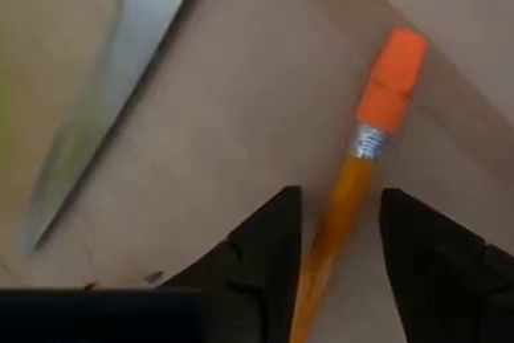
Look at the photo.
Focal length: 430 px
How much should the claw move across and up or down to aim at the thin orange pencil at [394, 74]? No need to be exact. Write numbers in words.
right one centimetre and up three centimetres
tcp to the thin orange pencil at [394, 74] along the approach axis, how far
No need to be exact. Write numbers in words.
one centimetre
